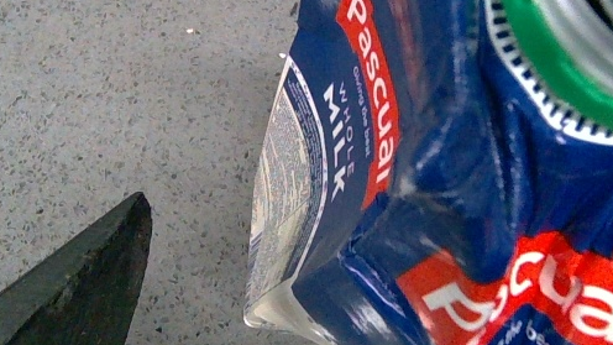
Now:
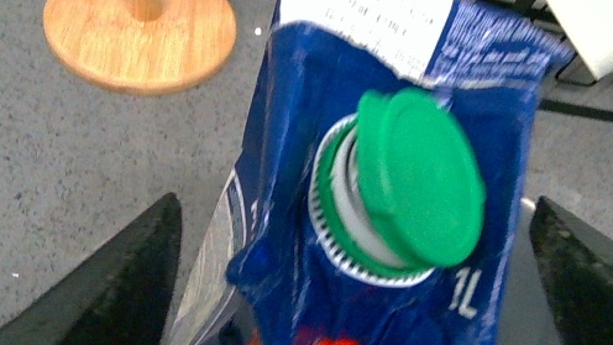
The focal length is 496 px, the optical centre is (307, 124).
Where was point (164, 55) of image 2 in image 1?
out of view
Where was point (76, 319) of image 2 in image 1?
on the gripper
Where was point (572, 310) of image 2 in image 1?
on the gripper
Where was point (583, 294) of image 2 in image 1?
on the gripper
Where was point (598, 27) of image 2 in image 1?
out of view
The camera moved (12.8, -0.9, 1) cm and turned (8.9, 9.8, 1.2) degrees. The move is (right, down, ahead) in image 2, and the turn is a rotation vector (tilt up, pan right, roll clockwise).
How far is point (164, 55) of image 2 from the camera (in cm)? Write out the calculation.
Match in image 1: out of view, so can't triangulate
Depth ≈ 33.0 cm
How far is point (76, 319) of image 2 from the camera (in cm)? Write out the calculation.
Match in image 1: it moves with the camera, so can't triangulate
Depth ≈ 6.6 cm
